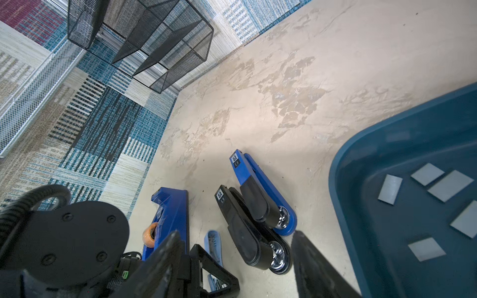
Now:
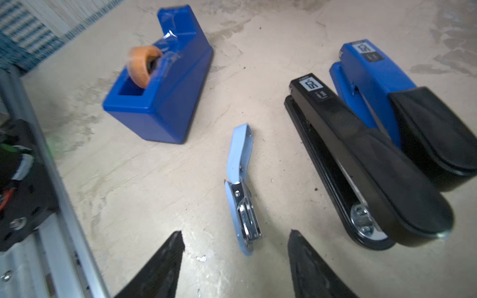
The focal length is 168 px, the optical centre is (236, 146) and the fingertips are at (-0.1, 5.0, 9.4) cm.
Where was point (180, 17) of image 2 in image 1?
[160, 194]
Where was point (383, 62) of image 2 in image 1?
[240, 165]
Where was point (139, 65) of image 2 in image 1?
[148, 238]
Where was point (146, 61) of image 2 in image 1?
[150, 235]
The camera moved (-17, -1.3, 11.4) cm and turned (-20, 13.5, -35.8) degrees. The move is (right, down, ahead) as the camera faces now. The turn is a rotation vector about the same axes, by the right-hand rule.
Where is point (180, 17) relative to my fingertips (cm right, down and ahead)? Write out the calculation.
Same point in image 1: (160, 194)
Lens distortion: small
Without the rotation = (160, 194) rotated by (20, -13.5, 35.8) degrees = (108, 64)
Shift in x = 108 - 180 = -72 px
Pixels from centre = 108 - 236 = -128 px
Depth = (focal length · move right - pixels from centre · move ahead) / shift = (168 · (-17) - (-128) · 11.4) / (-72) = (-2856 - (-1459.2)) / (-72) = -1396.8 / (-72) = 19.4 cm
Right of the camera ≈ -6.4 cm
Down from the camera ≈ -14.1 cm
From the fingertips = (right, down, depth) - fingertips = (-6.4, -14.1, 19.4) - (-0.1, 5.0, 9.4) = (-6.3, -19.1, 10.0) cm
Between the fingers? no
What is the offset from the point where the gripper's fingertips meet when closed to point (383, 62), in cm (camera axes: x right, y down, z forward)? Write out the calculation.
Same point in image 1: (240, 165)
Lens distortion: small
Without the rotation = (240, 165) rotated by (20, -13.5, 35.8) degrees = (208, 95)
Shift in x = 208 - 383 = -175 px
Pixels from centre = 208 - 236 = -28 px
Depth = (focal length · move right - pixels from centre · move ahead) / shift = (168 · (-17) - (-28) · 11.4) / (-175) = (-2856 - (-319.2)) / (-175) = -2536.8 / (-175) = 14.5 cm
Right of the camera ≈ 12.7 cm
Down from the camera ≈ -6.8 cm
From the fingertips = (right, down, depth) - fingertips = (12.7, -6.8, 14.5) - (-0.1, 5.0, 9.4) = (12.8, -11.8, 5.1) cm
Between the fingers? no
